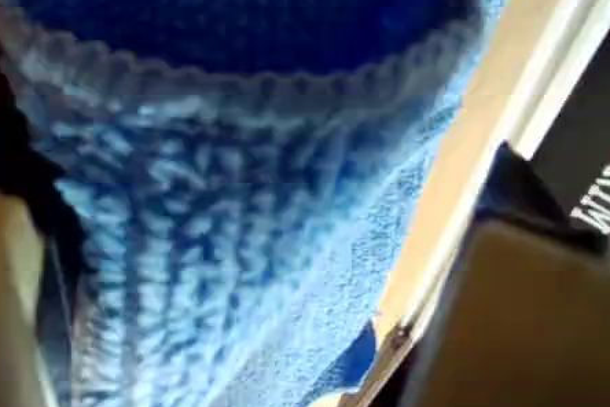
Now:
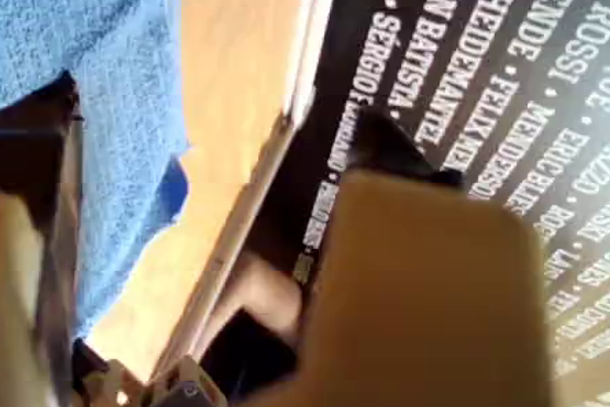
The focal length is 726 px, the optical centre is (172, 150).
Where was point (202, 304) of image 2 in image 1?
out of view
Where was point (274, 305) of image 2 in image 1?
out of view
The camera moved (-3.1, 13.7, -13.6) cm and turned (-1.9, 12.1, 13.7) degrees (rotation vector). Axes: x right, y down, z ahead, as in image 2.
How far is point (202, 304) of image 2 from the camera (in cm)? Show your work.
In image 1: out of view, so can't triangulate
Depth ≈ 71.9 cm
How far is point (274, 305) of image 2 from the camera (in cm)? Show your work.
In image 1: out of view, so can't triangulate
Depth ≈ 119.0 cm
